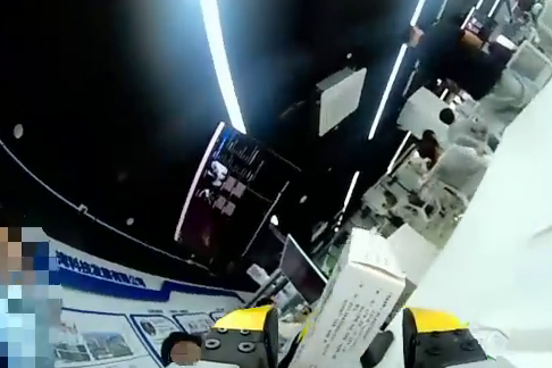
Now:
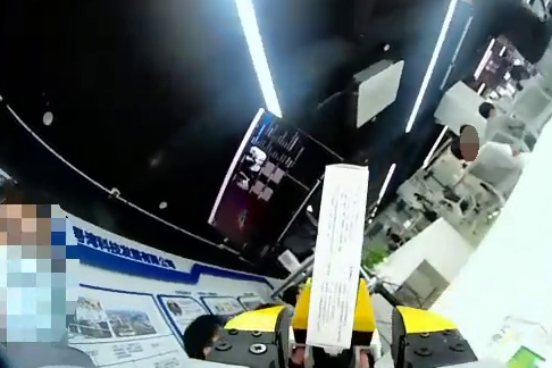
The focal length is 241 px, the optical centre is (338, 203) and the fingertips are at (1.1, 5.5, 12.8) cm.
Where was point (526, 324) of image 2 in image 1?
[484, 330]
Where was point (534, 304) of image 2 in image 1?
[497, 308]
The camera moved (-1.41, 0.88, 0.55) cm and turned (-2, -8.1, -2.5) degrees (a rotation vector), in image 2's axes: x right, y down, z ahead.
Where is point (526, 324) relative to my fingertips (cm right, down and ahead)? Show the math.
In image 1: (484, 330)
Lens distortion: too large to triangulate
Estimated depth ≈ 16.3 cm
Right of the camera ≈ 18.7 cm
Down from the camera ≈ 12.1 cm
Offset = (right, down, depth) − fingertips = (18.7, 12.1, 16.3) − (1.1, 5.5, 12.8) = (17.6, 6.6, 3.5) cm
Between the fingers? no
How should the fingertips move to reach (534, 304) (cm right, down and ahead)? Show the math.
In image 1: (497, 308)
Lens distortion: too large to triangulate
Estimated depth ≈ 20.6 cm
Right of the camera ≈ 24.4 cm
Down from the camera ≈ 12.7 cm
Offset = (right, down, depth) − fingertips = (24.4, 12.7, 20.6) − (1.1, 5.5, 12.8) = (23.3, 7.2, 7.8) cm
Between the fingers? no
